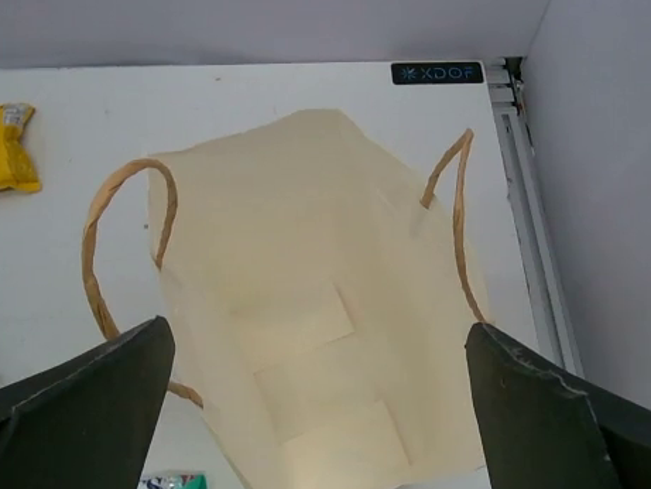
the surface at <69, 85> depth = 66.9cm
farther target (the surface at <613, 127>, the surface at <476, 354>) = the surface at <613, 127>
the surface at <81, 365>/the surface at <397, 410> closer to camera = the surface at <81, 365>
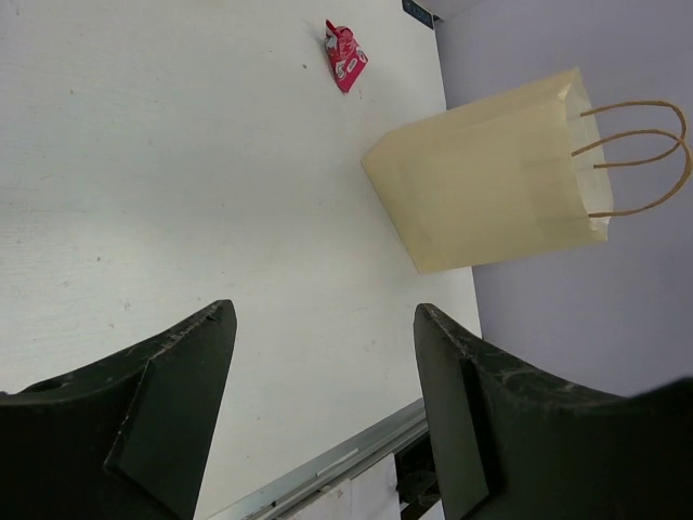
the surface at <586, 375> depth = 76.8cm
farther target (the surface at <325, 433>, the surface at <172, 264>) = the surface at <325, 433>
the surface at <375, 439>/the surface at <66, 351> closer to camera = the surface at <66, 351>
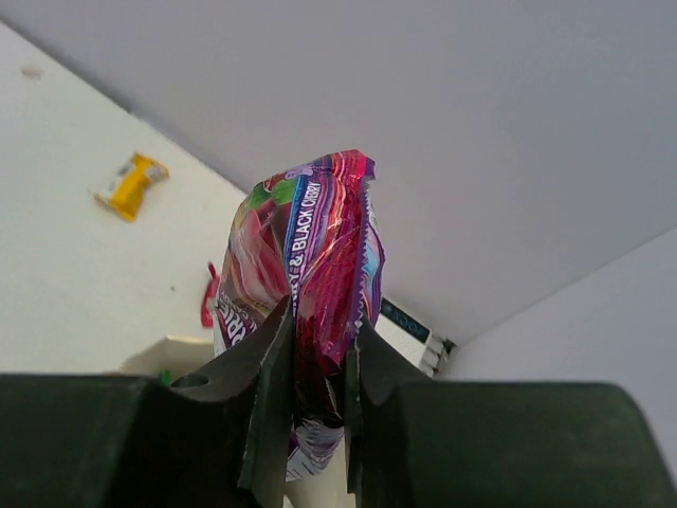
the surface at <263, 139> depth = 63.8cm
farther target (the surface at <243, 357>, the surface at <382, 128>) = the surface at <382, 128>
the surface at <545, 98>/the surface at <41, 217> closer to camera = the surface at <545, 98>
